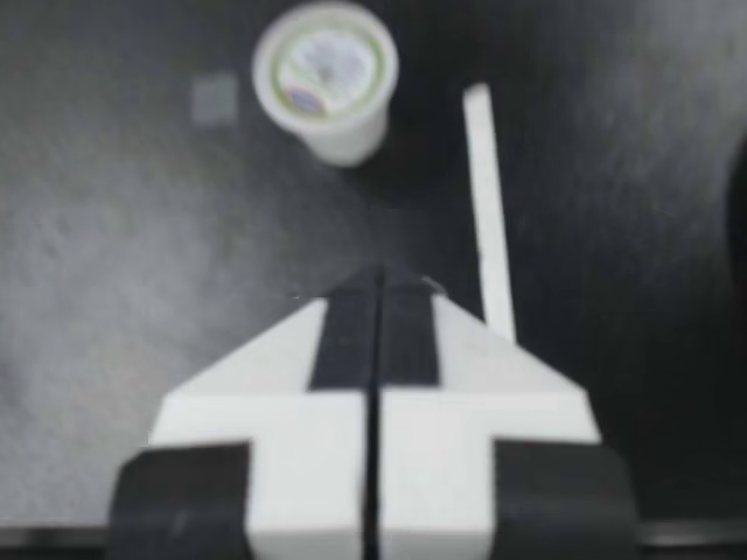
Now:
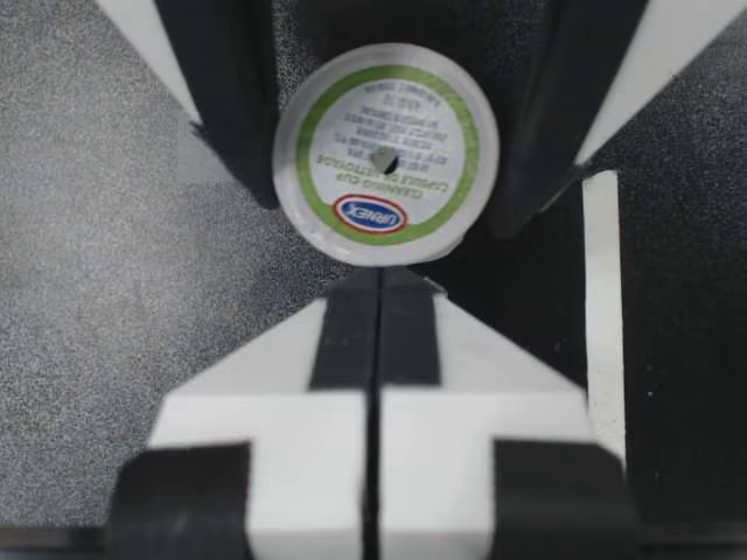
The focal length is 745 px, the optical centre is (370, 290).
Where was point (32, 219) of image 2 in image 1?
[90, 150]
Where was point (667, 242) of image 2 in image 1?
[523, 121]
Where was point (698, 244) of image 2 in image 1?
[545, 121]
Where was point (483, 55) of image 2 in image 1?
[392, 19]
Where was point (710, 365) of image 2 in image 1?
[560, 198]
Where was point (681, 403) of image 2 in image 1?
[542, 224]
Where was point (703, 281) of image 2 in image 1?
[550, 144]
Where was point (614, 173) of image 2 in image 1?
[484, 82]
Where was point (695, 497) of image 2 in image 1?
[558, 287]
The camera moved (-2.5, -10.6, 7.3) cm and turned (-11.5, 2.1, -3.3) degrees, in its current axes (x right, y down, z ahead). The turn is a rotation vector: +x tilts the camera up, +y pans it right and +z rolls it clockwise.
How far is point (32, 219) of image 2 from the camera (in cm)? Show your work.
In image 1: (90, 150)
Lens distortion: small
Without the rotation = (90, 150) rotated by (11.5, -2.1, 3.3) degrees = (53, -35)
Parallax in y = -35 - 219 = -254 px
Pixels from centre = -35 - 290 = -325 px
Depth = (focal length × move down - pixels from centre × move ahead) / parallax = (745 × (-10.6) - (-325) × 7.3) / (-254) = (-7897 - (-2372.5)) / (-254) = -5524.5 / (-254) = 21.8 cm
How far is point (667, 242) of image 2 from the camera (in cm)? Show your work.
In image 1: (523, 121)
Lens distortion: small
Without the rotation = (523, 121) rotated by (11.5, -2.1, 3.3) degrees = (519, -35)
Parallax in y = -35 - 242 = -277 px
Pixels from centre = -35 - 290 = -325 px
Depth = (focal length × move down - pixels from centre × move ahead) / parallax = (745 × (-10.6) - (-325) × 7.3) / (-277) = (-7897 - (-2372.5)) / (-277) = -5524.5 / (-277) = 19.9 cm
